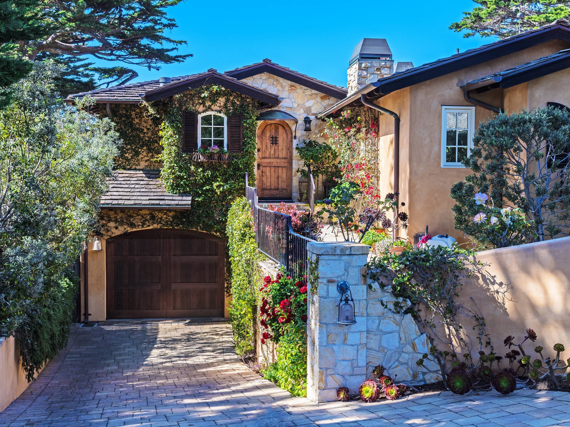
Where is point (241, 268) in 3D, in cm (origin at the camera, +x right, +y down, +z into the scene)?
(-84, 109, 1155)

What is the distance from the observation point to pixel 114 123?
49.8 ft

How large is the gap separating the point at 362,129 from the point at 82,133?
6.54 meters

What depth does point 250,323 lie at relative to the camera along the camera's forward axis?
11079 mm

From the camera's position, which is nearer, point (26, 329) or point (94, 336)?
point (26, 329)

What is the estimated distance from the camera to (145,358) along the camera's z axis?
39.4ft

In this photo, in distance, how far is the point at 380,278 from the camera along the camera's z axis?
681cm

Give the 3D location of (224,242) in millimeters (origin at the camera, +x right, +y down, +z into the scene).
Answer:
(-1678, 797, 16263)

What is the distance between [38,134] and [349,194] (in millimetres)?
4818

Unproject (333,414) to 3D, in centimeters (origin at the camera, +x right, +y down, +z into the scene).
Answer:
(52, 212, 615)

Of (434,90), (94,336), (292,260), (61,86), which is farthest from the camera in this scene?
(61,86)

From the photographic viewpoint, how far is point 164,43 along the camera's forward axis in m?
23.9

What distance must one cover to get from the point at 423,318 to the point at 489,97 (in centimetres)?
622

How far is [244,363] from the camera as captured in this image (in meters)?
11.2

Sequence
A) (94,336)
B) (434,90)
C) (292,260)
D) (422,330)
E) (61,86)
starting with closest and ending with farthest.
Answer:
(422,330) < (292,260) < (434,90) < (94,336) < (61,86)

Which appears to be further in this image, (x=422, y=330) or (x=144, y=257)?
(x=144, y=257)

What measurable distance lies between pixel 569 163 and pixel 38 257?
27.1 ft

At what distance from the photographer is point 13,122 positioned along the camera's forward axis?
888cm

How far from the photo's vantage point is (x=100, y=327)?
15.4m

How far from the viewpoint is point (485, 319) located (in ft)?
22.1

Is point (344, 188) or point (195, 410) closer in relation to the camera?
point (195, 410)

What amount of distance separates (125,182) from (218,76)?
12.4 feet

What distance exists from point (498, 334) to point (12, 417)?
598 centimetres
